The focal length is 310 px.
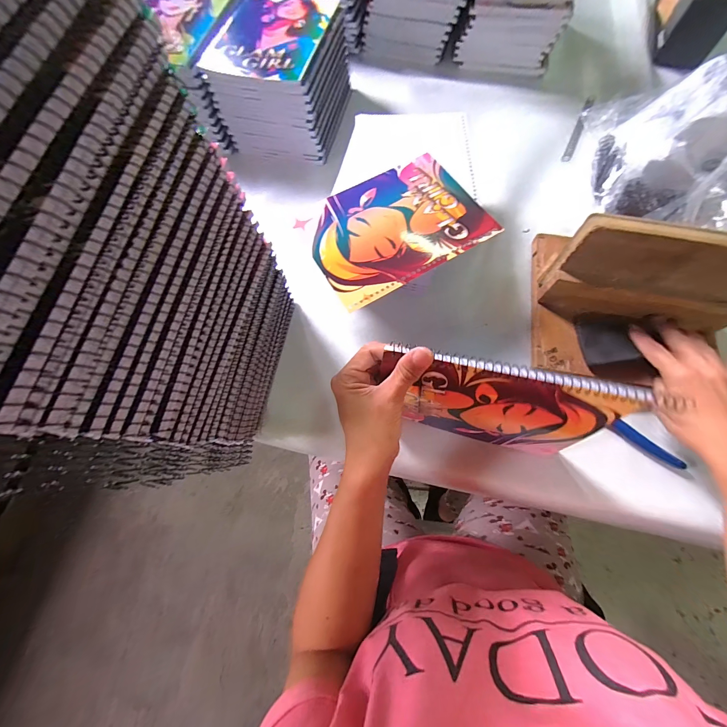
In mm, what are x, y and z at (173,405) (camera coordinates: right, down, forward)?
(-123, 27, 204)

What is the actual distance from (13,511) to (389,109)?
1.394m

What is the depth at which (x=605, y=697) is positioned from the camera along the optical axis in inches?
7.50

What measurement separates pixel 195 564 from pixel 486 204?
4.196ft

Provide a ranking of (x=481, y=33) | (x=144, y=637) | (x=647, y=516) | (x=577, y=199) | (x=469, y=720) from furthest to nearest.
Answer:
1. (x=144, y=637)
2. (x=481, y=33)
3. (x=577, y=199)
4. (x=647, y=516)
5. (x=469, y=720)

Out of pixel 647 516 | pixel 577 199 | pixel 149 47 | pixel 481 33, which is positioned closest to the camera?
pixel 149 47

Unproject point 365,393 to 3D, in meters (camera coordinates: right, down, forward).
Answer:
(0.002, 0.024, 0.255)

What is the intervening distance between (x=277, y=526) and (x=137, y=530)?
0.448 metres

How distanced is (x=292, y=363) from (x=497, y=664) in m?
0.335

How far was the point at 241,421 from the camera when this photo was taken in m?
0.316

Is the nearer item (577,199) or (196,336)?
(196,336)

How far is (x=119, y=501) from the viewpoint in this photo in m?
0.988

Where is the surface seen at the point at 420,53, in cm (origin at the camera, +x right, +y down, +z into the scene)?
(10.6, -57.8, 58.6)

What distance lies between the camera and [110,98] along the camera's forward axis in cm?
12.9

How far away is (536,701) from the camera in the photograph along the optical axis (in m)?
0.198

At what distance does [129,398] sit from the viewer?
0.169m

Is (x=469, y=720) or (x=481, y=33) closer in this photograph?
(x=469, y=720)

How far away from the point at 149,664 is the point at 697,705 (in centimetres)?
129.6

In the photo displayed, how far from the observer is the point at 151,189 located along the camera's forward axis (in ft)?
0.529

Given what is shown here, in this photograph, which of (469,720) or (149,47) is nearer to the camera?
(149,47)

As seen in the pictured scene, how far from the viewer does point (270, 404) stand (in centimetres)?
38.4

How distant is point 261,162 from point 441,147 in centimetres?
30.4

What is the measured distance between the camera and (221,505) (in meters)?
1.056
